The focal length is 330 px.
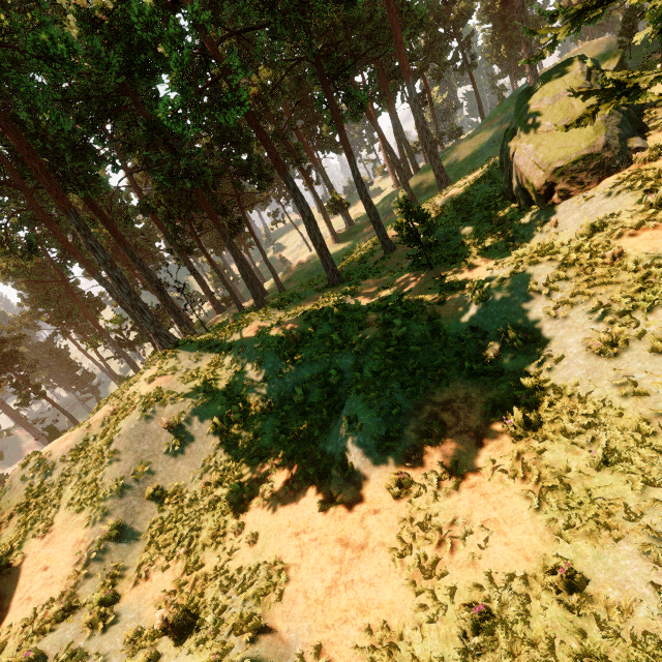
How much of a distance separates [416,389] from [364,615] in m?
5.21

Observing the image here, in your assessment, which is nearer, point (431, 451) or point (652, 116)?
point (431, 451)

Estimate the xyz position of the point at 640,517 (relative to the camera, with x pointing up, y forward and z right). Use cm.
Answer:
(-258, 458, 428)

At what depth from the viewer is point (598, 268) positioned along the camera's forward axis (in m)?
7.71

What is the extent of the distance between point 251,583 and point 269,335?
9508mm

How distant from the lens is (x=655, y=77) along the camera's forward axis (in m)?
7.26

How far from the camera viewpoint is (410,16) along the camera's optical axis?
32688mm

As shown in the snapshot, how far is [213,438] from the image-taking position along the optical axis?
12.9 m

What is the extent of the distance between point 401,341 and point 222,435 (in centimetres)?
758

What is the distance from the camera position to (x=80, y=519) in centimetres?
1128

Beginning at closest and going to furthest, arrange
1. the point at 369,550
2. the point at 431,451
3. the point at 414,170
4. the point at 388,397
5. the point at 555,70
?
the point at 369,550 → the point at 431,451 → the point at 388,397 → the point at 555,70 → the point at 414,170

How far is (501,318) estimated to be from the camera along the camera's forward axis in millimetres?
9070

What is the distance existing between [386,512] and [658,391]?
5454 mm

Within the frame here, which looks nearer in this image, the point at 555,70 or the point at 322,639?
the point at 322,639

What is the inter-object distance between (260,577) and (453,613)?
4.24m

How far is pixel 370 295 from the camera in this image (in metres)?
16.5

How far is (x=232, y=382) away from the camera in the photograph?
14.5 meters

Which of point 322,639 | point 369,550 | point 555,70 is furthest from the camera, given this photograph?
point 555,70

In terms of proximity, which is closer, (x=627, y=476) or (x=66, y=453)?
(x=627, y=476)

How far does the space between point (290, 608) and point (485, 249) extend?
13085 mm

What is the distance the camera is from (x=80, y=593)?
9219 millimetres

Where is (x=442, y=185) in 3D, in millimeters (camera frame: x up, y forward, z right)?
(15696, 35750, 12010)

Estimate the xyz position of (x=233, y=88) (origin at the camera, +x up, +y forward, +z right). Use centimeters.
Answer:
(1150, 1569, -463)
